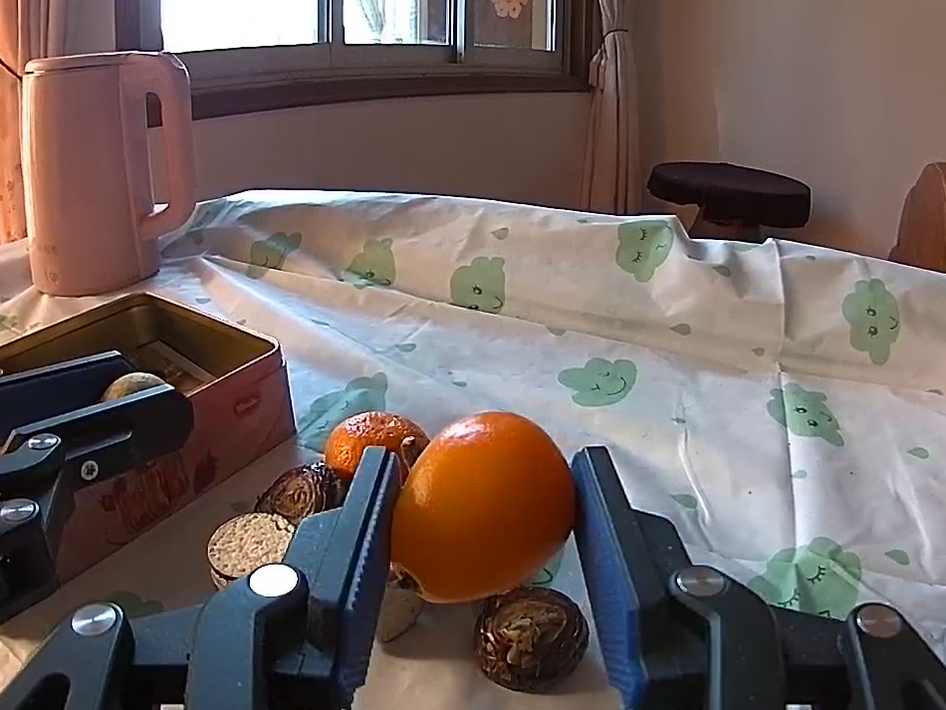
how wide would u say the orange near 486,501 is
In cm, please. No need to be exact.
About 4 centimetres
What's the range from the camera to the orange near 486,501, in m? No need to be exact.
About 0.10 metres
